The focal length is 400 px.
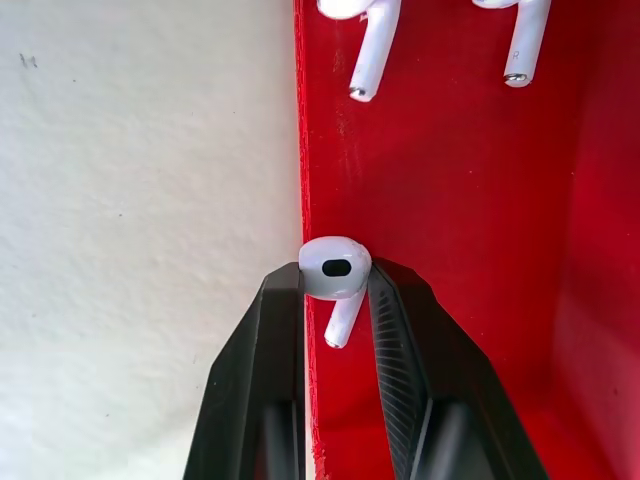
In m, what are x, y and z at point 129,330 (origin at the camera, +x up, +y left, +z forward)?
(-0.026, 0.053, 0.112)

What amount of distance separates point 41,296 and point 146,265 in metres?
0.031

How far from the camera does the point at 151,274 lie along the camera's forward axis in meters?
0.109

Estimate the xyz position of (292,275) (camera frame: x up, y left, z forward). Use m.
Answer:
(-0.008, 0.005, 0.088)

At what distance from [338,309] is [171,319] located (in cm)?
4.8

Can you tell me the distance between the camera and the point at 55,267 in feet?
0.348

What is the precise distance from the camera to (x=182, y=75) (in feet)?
0.313

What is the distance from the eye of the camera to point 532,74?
92mm

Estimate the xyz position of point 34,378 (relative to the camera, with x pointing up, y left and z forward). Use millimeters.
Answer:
(-41, 82, 114)

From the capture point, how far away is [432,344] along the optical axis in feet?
0.216

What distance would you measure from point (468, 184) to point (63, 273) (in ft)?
0.368

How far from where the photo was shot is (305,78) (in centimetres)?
9.5

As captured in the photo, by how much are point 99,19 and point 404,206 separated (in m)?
0.086

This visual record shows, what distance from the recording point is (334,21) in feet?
0.297

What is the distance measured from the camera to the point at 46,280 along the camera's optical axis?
0.350 ft

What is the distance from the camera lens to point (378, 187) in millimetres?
103

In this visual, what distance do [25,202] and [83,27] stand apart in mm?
46

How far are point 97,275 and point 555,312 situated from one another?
133mm
